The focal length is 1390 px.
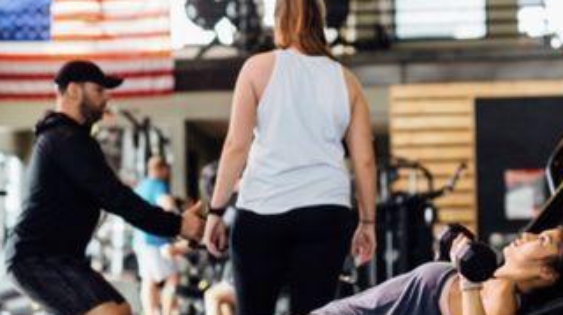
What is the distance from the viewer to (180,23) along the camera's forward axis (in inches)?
642

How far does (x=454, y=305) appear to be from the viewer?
9.93 feet

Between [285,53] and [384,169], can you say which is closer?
[285,53]

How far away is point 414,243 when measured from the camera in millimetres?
9541

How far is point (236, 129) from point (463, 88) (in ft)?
32.1

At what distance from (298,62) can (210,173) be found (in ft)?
11.7

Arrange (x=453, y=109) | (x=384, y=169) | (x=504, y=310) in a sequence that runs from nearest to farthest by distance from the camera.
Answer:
(x=504, y=310)
(x=384, y=169)
(x=453, y=109)

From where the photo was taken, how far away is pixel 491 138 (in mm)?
13490

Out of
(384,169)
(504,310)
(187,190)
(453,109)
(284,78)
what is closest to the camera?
(504,310)

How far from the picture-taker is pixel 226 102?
14.3m

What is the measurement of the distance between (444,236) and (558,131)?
10.4m

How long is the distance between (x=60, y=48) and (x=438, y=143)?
12.2 ft

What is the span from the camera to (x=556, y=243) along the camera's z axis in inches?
122

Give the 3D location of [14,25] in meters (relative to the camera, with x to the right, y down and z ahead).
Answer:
(-2.37, -1.17, 12.50)

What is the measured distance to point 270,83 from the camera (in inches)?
154

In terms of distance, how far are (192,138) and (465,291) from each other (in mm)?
13130

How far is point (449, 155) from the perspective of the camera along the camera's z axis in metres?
13.5

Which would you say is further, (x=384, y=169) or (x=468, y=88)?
(x=468, y=88)

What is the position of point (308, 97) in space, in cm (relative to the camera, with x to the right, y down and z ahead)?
(8, -17, 391)

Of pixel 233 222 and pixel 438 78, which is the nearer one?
pixel 233 222

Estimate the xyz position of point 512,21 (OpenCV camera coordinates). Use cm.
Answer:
(240, -140, 1442)

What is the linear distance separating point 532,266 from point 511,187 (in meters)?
10.6

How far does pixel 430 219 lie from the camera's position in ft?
31.7
